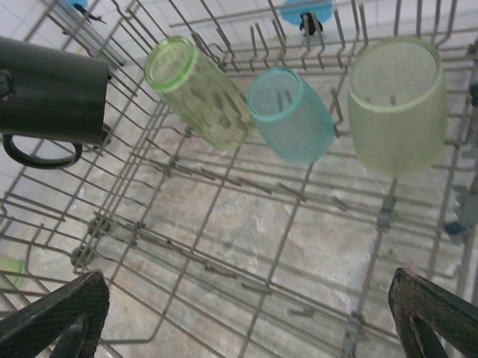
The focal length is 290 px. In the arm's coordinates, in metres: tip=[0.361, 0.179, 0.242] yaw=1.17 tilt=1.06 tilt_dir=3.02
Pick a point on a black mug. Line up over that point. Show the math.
Black mug: at (52, 89)
Where the gripper would land: (350, 326)
Gap right in the picture: about -0.163 m
Gap up in the picture: about 0.159 m
Picture right, in the arm's axes = (cos(yaw), sin(yaw)) = (cos(1.17), sin(1.17)) = (0.390, 0.921)
Picture up, in the arm's axes = (-sin(yaw), cos(yaw)) = (-0.921, 0.390)
Move = gap right * picture right + gap up * picture up = -0.163 * (0.390, 0.921) + 0.159 * (-0.921, 0.390) = (-0.210, -0.088) m
Goal = tip + move = (0.361, 0.179) + (-0.210, -0.088) = (0.151, 0.091) m
Distance to move = sqrt((-0.210)^2 + (-0.088)^2) = 0.228 m
Already lined up (within 0.02 m)? 0.228 >= 0.02, so no
